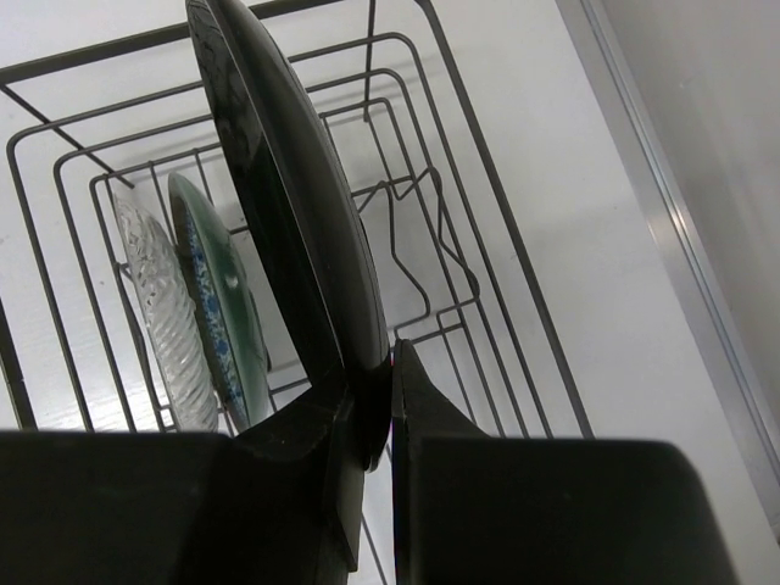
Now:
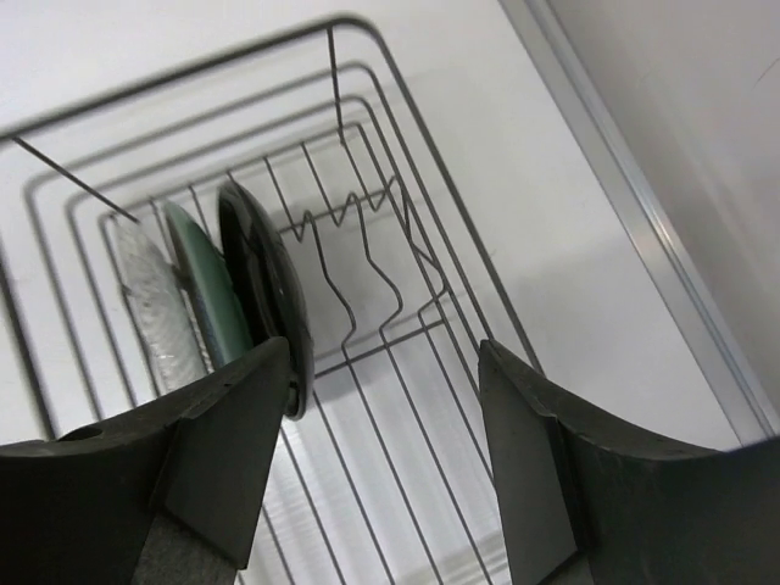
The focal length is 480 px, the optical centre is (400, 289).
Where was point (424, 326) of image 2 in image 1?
[442, 328]
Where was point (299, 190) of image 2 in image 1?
hidden
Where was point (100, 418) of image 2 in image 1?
[83, 402]
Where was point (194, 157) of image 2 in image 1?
[201, 121]
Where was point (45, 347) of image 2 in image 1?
[23, 320]
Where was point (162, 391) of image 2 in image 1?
[153, 378]
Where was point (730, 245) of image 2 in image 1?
[763, 266]
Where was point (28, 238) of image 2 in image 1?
[8, 195]
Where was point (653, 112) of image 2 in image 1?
[698, 118]
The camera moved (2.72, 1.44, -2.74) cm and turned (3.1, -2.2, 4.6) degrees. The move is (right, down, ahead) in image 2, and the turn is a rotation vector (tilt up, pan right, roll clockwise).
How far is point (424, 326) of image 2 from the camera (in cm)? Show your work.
Match in image 1: (442, 328)
Lens distortion: small
With the camera's turn undone = (442, 328) rotated by (-3.1, 2.2, -4.6) degrees = (465, 350)
Disparity in x = 465 - 424 = 41 px
Pixels from centre = 465 - 400 = 65 px
Depth = (focal length * move right - pixels from centre * move ahead) / disparity = (480 * 2.72 - 65 * (-2.74)) / 41 = (1305.6 - (-178.1)) / 41 = 1483.7 / 41 = 36.2 cm
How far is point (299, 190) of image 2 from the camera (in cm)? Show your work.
Match in image 1: hidden, so can't triangulate
Depth by eye: about 38.2 cm
